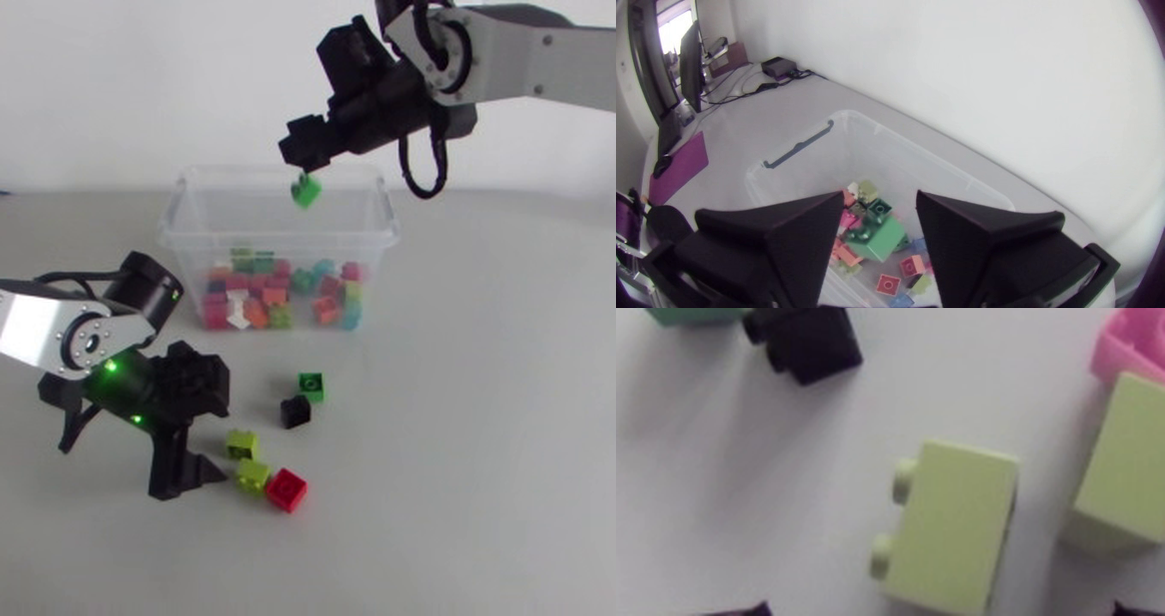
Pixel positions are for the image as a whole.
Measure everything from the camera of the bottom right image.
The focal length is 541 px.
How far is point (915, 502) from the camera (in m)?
0.10
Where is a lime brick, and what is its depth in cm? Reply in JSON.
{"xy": [951, 521], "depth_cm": 9.9}
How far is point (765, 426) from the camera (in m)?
0.14
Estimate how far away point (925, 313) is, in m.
0.15
